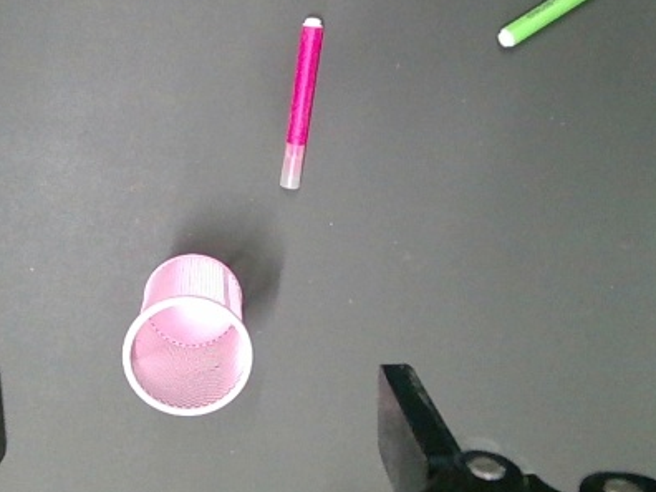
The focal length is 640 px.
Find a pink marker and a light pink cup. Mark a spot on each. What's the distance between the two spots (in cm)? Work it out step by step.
Pink marker: pixel (312, 35), depth ≈ 49.2 cm
Light pink cup: pixel (186, 350), depth ≈ 53.4 cm
Difference in the image plane ≈ 27.2 cm
Depth difference = 53.4 - 49.2 = 4.2 cm
Straight-line distance = √(difference in the image plane² + depth difference²) = √(27.2² + 4.2²) = 27.5 cm
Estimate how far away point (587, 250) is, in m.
0.543
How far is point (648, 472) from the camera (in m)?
0.589
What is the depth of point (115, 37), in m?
0.496
